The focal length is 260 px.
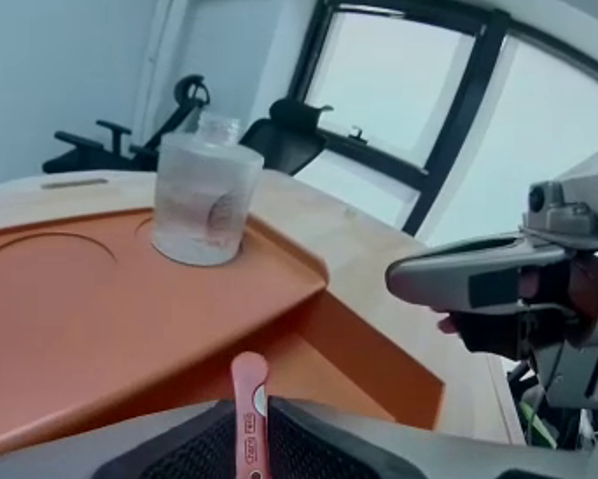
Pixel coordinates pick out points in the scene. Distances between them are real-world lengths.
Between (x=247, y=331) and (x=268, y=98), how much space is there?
1471 mm

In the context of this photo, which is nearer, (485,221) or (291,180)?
(291,180)

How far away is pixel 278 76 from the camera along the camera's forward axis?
1.327m

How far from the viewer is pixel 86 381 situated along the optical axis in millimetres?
65

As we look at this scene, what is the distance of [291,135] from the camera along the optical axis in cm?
115.8

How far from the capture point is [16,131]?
3.278 ft

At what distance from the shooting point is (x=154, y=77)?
1312 millimetres

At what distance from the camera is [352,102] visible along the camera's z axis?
1.389m

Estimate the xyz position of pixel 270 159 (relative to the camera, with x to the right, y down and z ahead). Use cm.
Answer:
(-11.6, -34.2, 111.8)

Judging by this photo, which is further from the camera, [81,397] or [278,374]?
[278,374]

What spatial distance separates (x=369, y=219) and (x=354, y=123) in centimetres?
85.1

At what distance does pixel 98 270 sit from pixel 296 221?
417mm

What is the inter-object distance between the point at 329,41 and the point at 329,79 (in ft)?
0.756

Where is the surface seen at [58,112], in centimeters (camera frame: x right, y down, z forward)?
(-145.8, -87.2, 118.5)

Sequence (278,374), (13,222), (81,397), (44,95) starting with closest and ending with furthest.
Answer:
(81,397) < (278,374) < (13,222) < (44,95)

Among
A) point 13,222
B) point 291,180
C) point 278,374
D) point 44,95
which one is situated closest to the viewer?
point 278,374

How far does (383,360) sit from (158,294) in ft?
0.536

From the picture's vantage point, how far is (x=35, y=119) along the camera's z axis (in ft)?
3.535

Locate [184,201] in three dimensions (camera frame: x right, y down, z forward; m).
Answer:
(-0.063, -0.022, 0.139)

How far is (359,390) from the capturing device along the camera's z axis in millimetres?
193

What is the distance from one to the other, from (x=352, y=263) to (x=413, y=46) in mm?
1340

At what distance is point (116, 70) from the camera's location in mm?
1388

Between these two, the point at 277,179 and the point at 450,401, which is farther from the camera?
the point at 277,179
